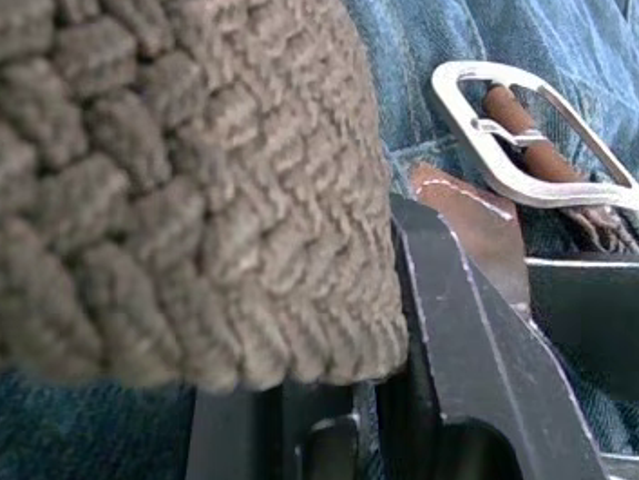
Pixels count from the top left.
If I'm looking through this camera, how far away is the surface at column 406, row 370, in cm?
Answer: 6.8 centimetres
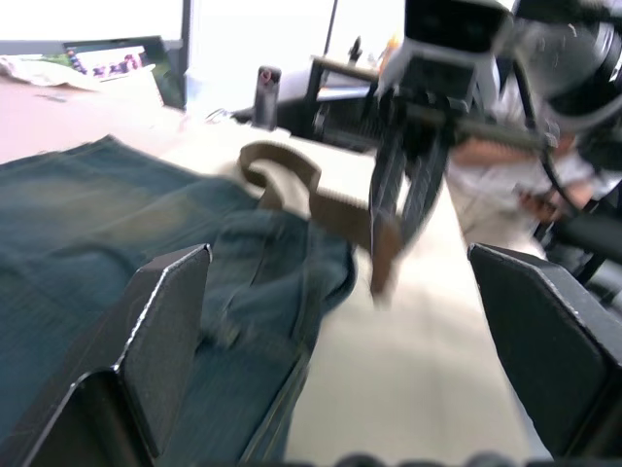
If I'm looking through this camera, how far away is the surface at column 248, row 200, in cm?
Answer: 42.5 centimetres
